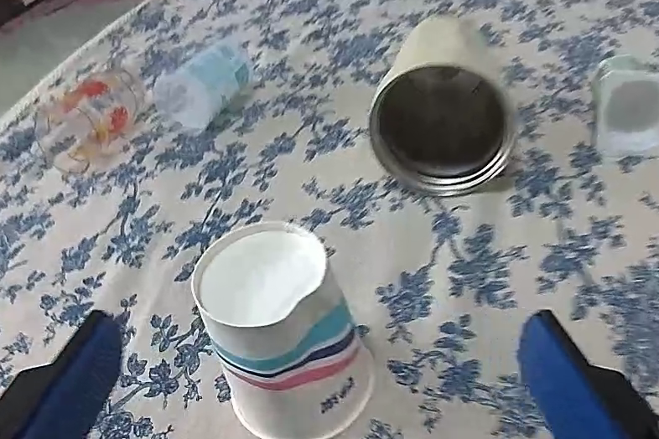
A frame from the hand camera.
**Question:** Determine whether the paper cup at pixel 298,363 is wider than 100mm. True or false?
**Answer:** false

